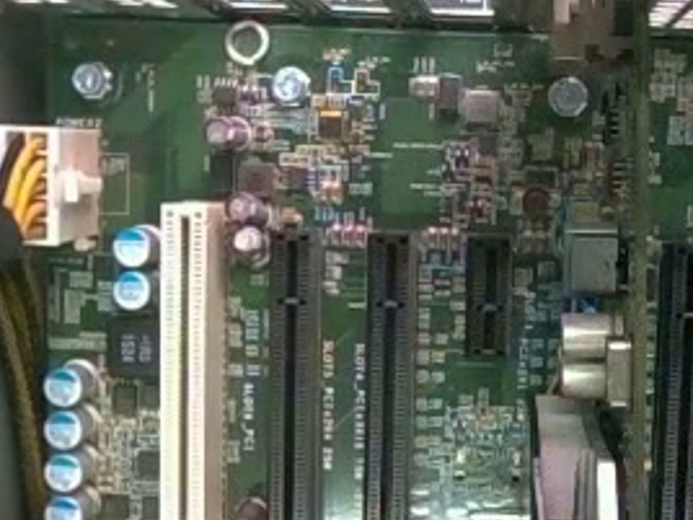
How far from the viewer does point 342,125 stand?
21.7cm

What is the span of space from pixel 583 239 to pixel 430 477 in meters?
0.062

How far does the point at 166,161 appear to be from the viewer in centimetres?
22.5

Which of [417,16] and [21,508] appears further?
[21,508]

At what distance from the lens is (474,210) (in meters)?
0.215

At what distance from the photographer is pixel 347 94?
217 millimetres

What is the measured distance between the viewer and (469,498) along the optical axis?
0.721 ft

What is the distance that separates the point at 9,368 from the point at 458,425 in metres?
0.095

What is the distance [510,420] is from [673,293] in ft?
0.145

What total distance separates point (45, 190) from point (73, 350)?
0.139ft

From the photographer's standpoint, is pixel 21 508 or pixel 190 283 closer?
pixel 190 283

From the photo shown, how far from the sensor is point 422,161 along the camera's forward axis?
0.216 meters

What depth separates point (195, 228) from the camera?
0.211 m

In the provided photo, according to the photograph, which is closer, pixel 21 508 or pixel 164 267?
pixel 164 267

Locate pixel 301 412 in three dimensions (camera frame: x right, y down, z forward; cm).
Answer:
(-0.9, 3.3, 22.3)

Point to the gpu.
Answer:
(575, 503)

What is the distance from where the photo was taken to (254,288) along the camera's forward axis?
0.223m

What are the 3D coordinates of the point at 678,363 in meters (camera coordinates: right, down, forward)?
(0.070, 0.022, 0.208)
